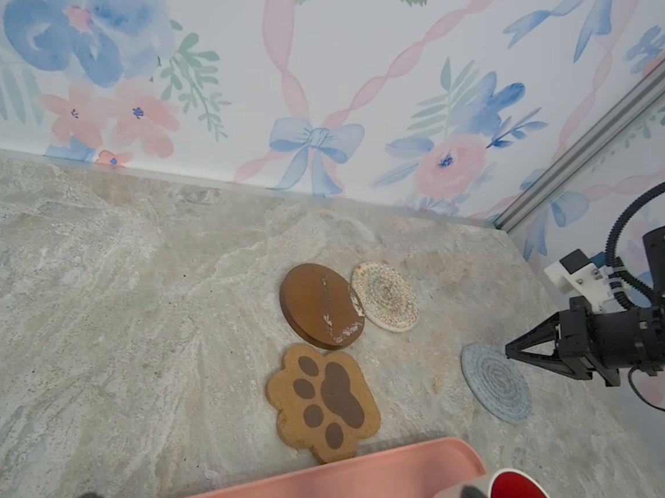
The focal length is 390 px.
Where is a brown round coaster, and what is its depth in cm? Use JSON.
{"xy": [323, 311], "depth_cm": 44.2}
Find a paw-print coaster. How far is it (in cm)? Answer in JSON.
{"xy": [319, 392], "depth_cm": 38.5}
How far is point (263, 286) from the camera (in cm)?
44.2
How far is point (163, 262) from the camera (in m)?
0.407
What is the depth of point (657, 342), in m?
0.384
